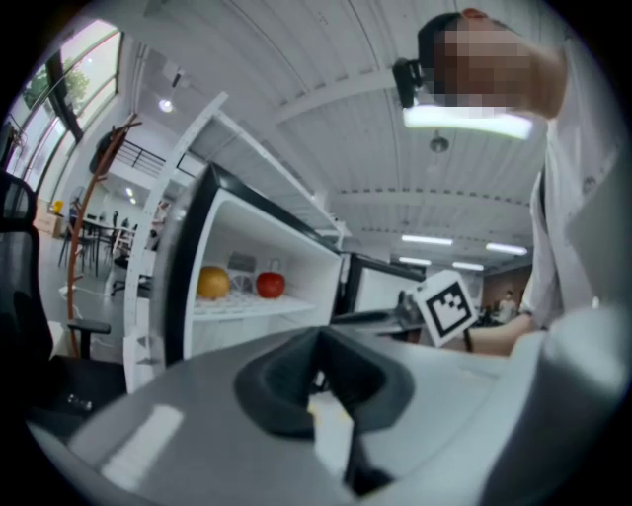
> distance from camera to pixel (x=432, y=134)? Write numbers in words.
four feet
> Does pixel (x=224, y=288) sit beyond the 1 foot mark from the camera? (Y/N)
N
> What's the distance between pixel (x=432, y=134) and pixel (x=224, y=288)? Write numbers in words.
seven feet
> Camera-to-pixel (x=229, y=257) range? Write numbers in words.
one foot
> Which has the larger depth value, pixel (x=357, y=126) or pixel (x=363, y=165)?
pixel (x=363, y=165)
